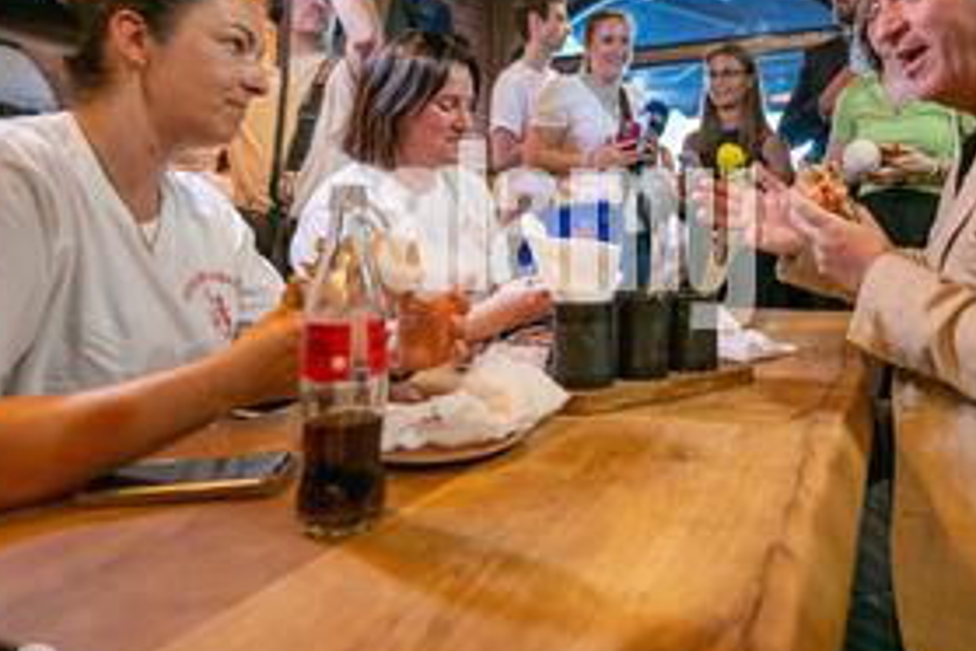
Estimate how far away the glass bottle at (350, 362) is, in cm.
70.4
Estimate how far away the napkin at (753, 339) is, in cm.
148.8
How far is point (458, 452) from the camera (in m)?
0.87
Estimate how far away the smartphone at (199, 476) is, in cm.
81.0
